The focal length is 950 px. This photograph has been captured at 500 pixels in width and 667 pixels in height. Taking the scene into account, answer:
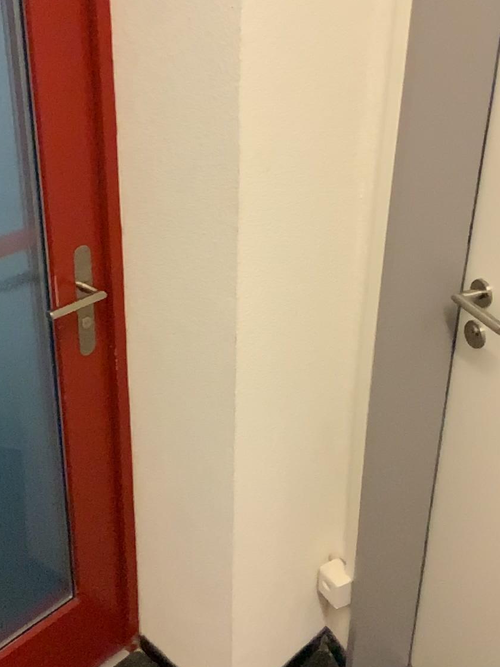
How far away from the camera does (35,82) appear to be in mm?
1539

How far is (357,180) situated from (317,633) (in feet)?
3.58

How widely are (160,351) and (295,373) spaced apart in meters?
0.25

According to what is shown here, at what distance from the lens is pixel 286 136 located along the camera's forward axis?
151cm

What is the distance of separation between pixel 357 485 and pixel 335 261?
49 cm

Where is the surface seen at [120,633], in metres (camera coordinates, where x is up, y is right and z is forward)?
(-0.69, -0.30, 2.22)

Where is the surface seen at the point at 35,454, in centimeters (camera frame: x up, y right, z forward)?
(-24, -42, 187)

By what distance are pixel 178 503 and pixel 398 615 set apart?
590 mm

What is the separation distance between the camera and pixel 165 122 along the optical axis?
60.4 inches

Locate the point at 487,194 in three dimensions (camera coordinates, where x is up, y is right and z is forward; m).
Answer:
(0.24, 0.41, 1.64)

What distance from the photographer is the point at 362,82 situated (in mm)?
1608

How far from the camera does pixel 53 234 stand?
1.70 m

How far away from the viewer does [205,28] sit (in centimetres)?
139

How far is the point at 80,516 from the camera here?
6.64ft

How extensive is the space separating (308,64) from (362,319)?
54 cm

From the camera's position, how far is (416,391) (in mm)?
1851

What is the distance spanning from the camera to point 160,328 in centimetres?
175
